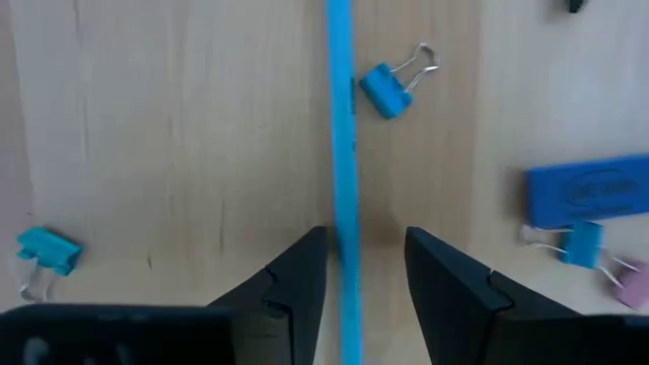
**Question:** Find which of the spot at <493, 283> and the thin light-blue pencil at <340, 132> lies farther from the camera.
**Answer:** The thin light-blue pencil at <340, 132>.

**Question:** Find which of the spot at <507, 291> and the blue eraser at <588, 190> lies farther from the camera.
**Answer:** The blue eraser at <588, 190>.

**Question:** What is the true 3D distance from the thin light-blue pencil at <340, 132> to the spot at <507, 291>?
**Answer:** 2.4 inches.

